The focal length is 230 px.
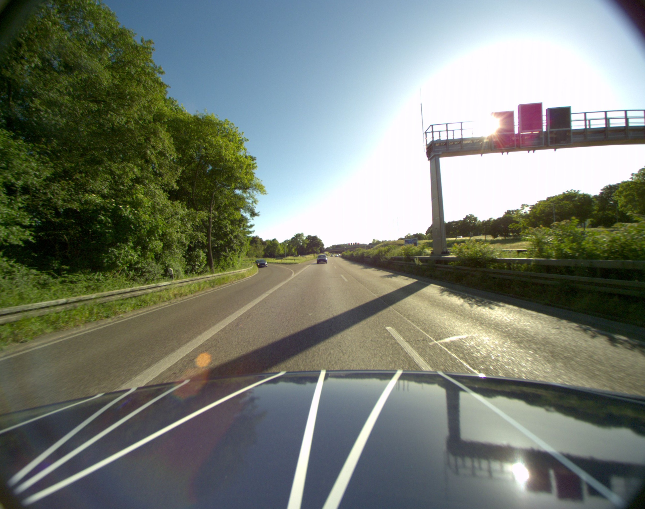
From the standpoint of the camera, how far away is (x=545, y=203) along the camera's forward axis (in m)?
53.5

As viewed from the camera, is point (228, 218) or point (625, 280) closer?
point (625, 280)

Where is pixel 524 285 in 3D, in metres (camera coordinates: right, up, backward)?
(6.43, -0.93, -7.25)

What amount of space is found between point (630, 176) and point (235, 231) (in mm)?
74680

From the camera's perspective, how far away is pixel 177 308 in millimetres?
8058

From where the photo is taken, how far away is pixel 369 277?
1517 cm

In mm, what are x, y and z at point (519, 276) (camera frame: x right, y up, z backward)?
(6296, -632, -7296)

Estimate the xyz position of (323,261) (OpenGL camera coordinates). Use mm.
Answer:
(32, -813, -38087)

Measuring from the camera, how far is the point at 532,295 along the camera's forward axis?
6.73m

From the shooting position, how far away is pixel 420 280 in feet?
40.6

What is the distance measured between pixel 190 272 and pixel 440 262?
18237 millimetres

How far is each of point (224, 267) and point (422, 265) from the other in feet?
64.2

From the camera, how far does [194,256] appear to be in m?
18.0

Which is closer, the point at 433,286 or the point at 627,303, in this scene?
the point at 627,303

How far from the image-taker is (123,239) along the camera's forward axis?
957 cm

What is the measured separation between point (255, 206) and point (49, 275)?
60.9 ft

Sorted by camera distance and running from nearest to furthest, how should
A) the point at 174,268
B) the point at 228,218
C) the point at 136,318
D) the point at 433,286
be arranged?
the point at 136,318 < the point at 433,286 < the point at 174,268 < the point at 228,218

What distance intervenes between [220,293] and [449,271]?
1155cm

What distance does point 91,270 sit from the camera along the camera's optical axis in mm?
9565

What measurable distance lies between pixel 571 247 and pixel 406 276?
8728 mm

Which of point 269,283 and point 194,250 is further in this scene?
point 194,250

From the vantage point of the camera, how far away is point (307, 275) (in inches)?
726

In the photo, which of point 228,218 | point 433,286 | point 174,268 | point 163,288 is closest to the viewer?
point 163,288
